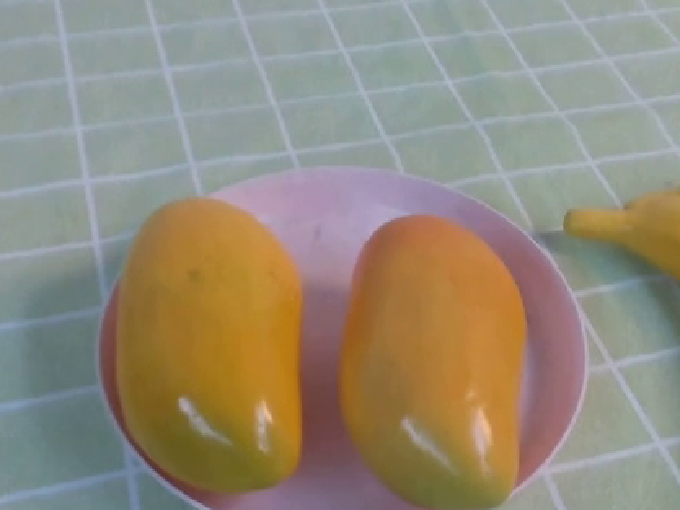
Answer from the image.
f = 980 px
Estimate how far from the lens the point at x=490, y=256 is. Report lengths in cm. Roughly 35.6 centimetres.
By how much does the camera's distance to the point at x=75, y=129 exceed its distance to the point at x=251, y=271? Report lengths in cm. Roughly 14.2 centimetres.
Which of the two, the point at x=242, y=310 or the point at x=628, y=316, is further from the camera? The point at x=628, y=316.
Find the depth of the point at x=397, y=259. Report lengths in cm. Roughly 34.6 centimetres.
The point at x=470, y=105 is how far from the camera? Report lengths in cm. Roughly 51.2 centimetres.
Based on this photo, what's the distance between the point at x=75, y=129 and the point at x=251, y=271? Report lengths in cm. Roughly 18.4 centimetres.
